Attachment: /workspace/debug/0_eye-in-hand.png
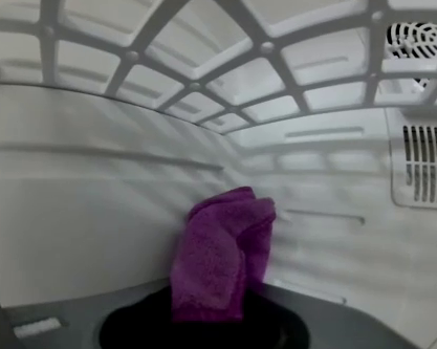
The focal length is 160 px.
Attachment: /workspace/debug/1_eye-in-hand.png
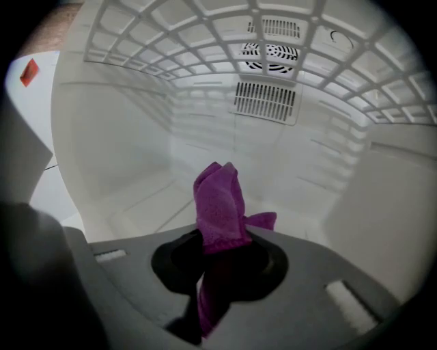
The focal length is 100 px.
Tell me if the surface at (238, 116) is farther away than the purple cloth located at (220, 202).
yes

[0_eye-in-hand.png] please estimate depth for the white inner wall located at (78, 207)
5.7cm

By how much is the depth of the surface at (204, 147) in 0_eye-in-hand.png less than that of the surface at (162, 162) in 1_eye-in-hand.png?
10.0cm

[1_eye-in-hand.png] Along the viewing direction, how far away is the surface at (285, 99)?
11.5cm

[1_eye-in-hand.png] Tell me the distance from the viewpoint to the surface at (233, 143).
16.7cm

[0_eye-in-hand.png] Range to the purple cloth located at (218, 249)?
6.2cm

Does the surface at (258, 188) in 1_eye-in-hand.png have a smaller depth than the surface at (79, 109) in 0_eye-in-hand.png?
no

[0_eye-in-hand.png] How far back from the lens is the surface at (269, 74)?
12.8cm

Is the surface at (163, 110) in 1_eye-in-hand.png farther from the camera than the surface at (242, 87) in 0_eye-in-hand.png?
yes

